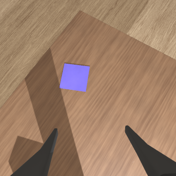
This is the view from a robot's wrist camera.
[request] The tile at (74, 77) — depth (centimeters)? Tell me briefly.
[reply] In this image, the depth of the tile at (74, 77) is roughly 37.7 cm.
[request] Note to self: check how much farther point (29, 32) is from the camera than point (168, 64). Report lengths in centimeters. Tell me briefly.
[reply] Point (29, 32) is farther from the camera than point (168, 64) by 98.1 cm.
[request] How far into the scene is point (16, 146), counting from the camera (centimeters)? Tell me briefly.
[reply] The z-distance from the camera to point (16, 146) is 33.6 cm.
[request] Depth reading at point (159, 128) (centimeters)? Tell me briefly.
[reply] Point (159, 128) has a depth from the camera of 33.8 cm.
